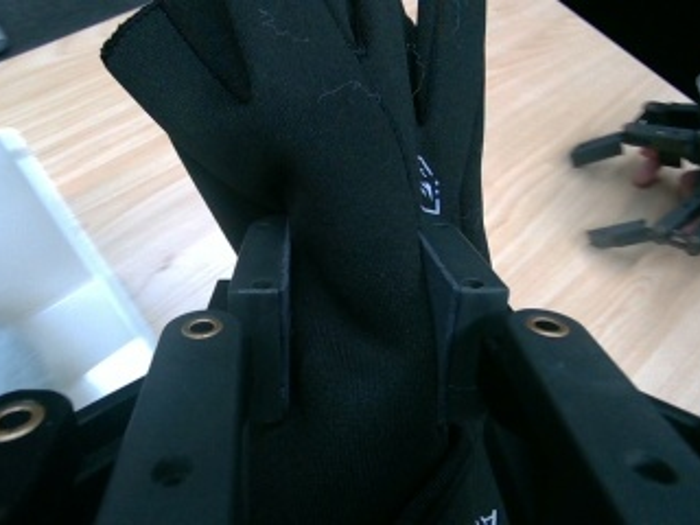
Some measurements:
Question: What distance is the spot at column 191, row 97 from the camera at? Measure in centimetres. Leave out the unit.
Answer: 10

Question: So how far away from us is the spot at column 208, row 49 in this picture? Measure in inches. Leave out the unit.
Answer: 4

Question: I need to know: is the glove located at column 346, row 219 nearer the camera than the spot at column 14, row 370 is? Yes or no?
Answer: Yes.

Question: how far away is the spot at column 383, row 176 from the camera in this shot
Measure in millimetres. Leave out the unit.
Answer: 100

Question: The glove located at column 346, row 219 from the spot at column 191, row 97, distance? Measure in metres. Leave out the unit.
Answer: 0.04

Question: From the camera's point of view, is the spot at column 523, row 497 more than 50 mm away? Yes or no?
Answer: Yes.

